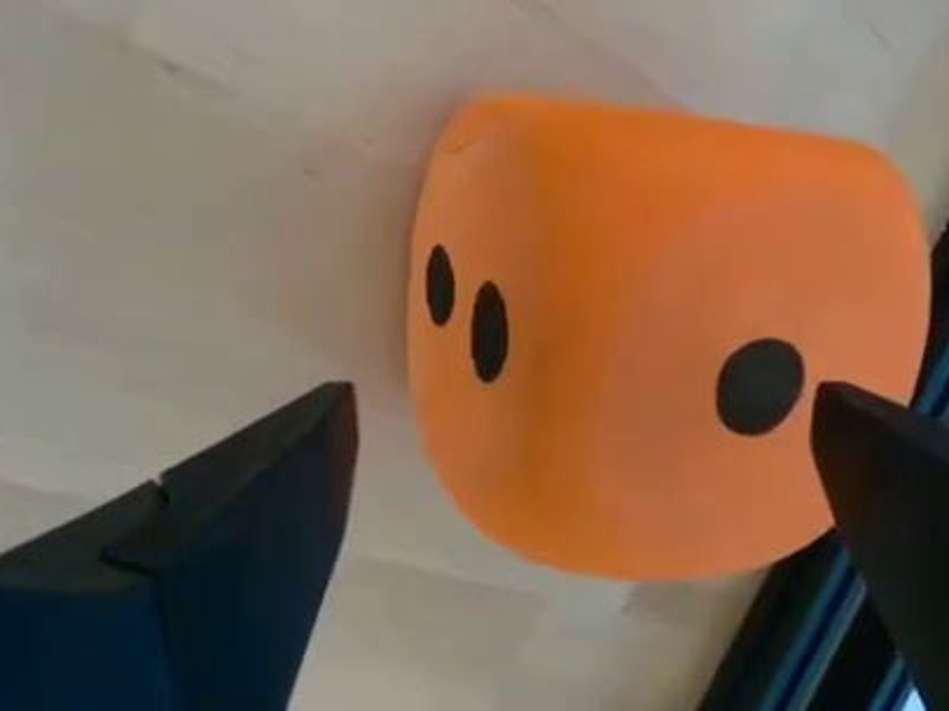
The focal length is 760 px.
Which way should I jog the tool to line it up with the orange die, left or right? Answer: right
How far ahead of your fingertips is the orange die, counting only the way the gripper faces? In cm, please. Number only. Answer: 1.2
